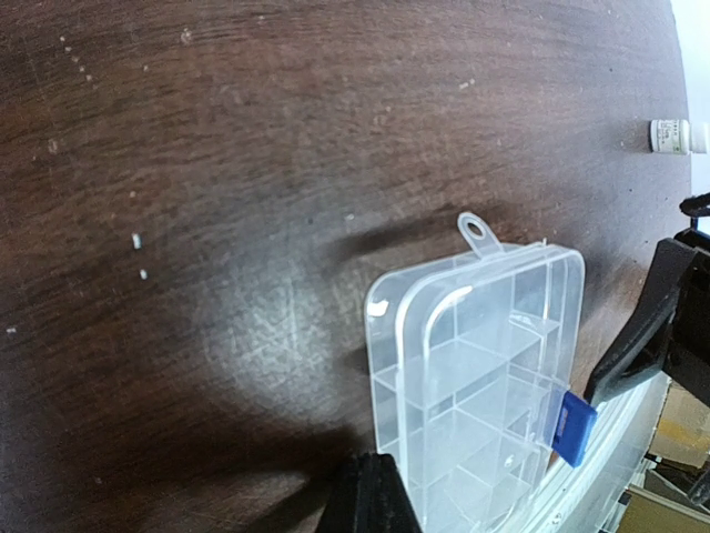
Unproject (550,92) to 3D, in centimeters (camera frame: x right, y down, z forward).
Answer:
(7.4, -7.3, 12.3)

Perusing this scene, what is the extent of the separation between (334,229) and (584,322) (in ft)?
0.52

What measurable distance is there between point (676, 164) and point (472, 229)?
16.59 inches

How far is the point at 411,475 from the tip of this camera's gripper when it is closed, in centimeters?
1.2

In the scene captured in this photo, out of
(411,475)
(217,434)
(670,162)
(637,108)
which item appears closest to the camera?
(217,434)

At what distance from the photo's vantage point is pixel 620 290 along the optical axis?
0.21 meters

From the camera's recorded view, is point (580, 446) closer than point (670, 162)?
Yes

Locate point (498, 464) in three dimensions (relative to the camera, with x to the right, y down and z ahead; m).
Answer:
(0.047, 0.066, 0.116)

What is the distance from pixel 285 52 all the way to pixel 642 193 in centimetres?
27.6

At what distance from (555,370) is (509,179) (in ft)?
0.21

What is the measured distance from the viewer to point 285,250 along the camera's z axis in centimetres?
7.3

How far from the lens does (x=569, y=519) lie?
0.892ft

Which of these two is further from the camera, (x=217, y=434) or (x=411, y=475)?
(x=411, y=475)

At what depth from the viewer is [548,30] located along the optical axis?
118 mm

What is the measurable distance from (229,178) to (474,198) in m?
0.07

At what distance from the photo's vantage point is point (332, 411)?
8.6 centimetres

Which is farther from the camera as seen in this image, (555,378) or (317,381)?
(555,378)

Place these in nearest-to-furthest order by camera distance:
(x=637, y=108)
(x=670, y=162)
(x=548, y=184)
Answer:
(x=548, y=184), (x=637, y=108), (x=670, y=162)

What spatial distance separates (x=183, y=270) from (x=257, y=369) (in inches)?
1.01

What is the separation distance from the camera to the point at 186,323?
63 millimetres

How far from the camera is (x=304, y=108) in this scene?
69mm

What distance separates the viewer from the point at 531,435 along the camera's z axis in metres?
0.12

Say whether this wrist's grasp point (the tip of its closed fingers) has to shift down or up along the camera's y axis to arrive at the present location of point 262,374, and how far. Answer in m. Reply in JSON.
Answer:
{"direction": "up", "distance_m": 0.033}

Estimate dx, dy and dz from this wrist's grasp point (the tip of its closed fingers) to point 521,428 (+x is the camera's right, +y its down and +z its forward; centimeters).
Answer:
(5.3, -0.1, 2.1)

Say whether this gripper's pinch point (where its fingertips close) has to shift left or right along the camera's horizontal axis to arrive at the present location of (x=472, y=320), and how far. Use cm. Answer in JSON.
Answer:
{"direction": "right", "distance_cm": 2.9}

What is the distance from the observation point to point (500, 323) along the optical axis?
104 mm

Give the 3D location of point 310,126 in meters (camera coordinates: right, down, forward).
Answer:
(-0.011, -0.031, 0.071)
